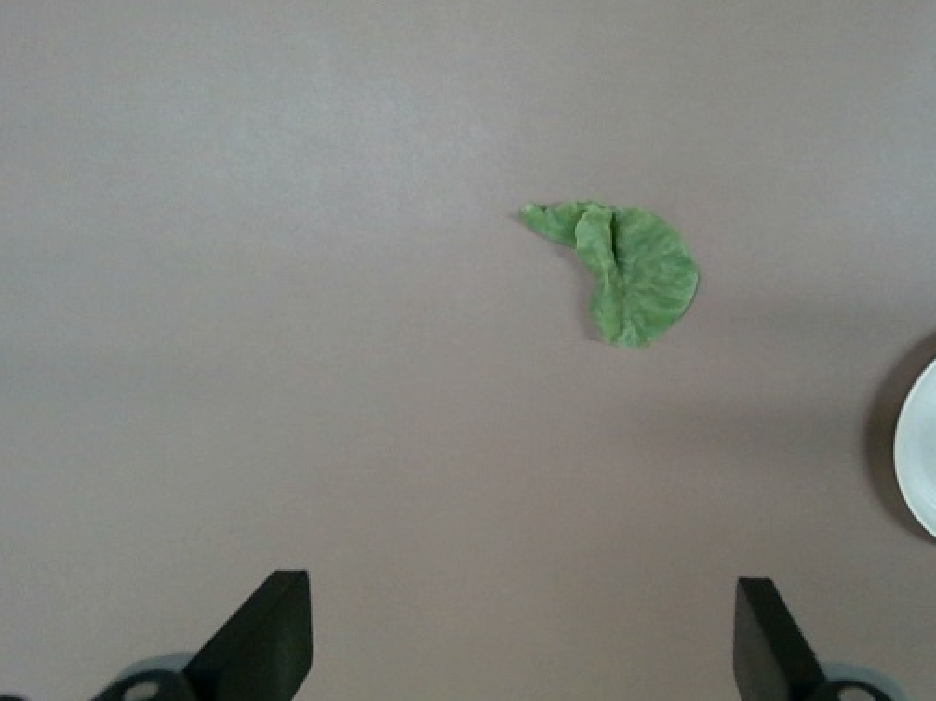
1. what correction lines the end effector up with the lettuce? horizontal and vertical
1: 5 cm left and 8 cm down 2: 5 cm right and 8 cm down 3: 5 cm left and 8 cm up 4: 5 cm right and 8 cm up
4: 5 cm right and 8 cm up
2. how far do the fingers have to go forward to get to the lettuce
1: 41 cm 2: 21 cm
1: 41 cm
